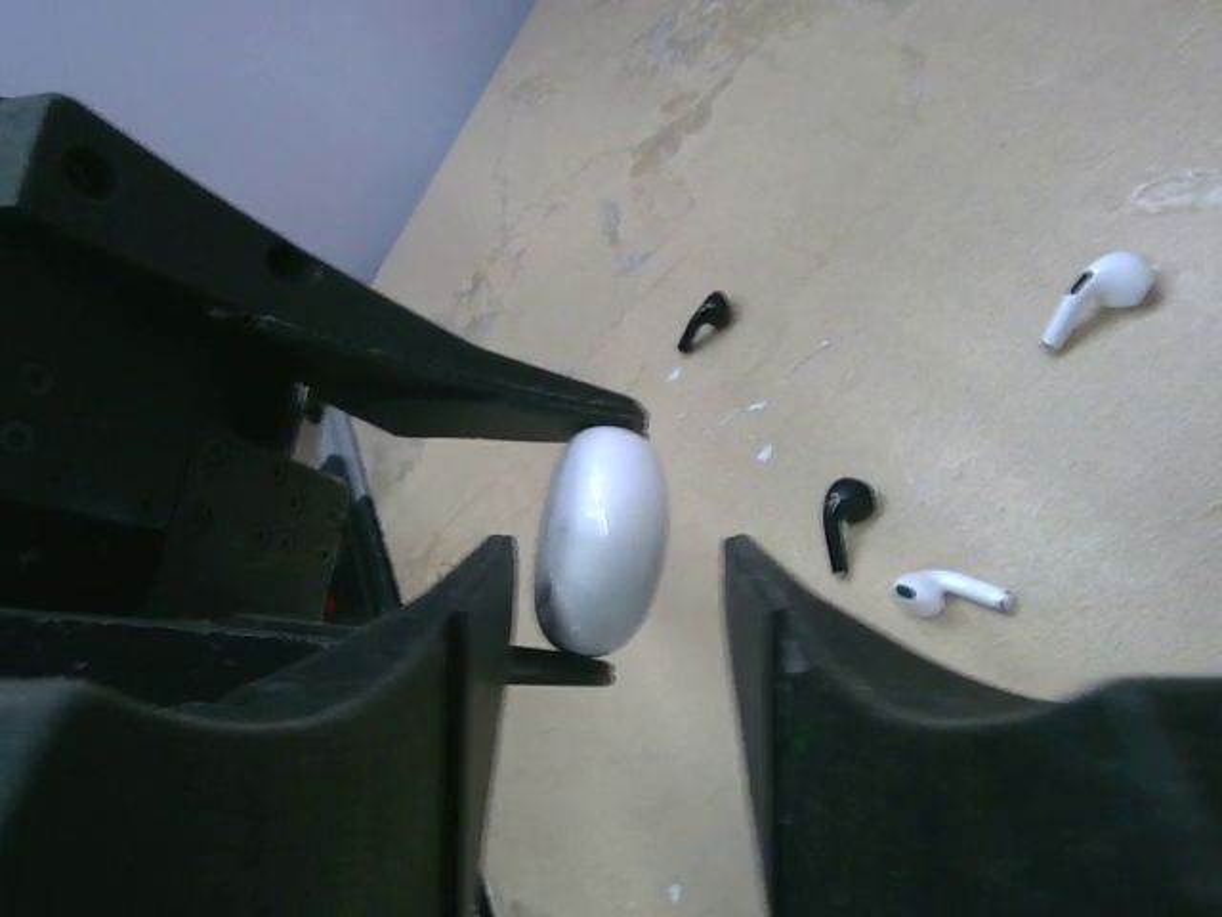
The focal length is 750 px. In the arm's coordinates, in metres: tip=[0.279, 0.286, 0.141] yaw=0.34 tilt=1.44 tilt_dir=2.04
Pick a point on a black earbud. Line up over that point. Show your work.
Black earbud: at (850, 497)
Going straight down, the gripper lands at: (617, 548)
Offset right in the image: about -0.008 m, ignoring height (the point only appears right of the landing spot because of the viewpoint)
Offset up in the image: about 0.054 m
Image right, in the arm's axes = (cos(yaw), sin(yaw)) = (cos(0.34), sin(0.34)) = (0.943, 0.333)
Image up, in the arm's axes = (-sin(yaw), cos(yaw)) = (-0.333, 0.943)
Move = offset right * image right + offset up * image up = -0.008 * (0.943, 0.333) + 0.054 * (-0.333, 0.943) = (-0.026, 0.048) m
Goal = tip + move = (0.279, 0.286) + (-0.026, 0.048) = (0.253, 0.334) m
Distance to move = sqrt((-0.026)^2 + 0.048^2) = 0.055 m
Lined up already (within 0.02 m)? 0.055 >= 0.02, so no
